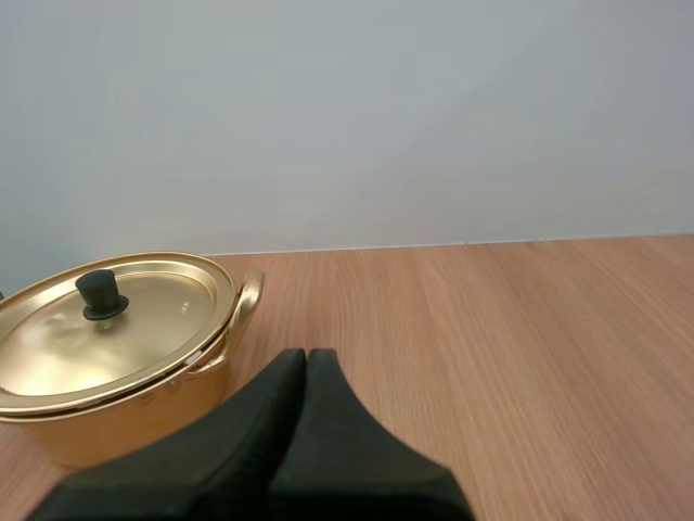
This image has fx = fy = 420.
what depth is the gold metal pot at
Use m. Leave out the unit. 0.243
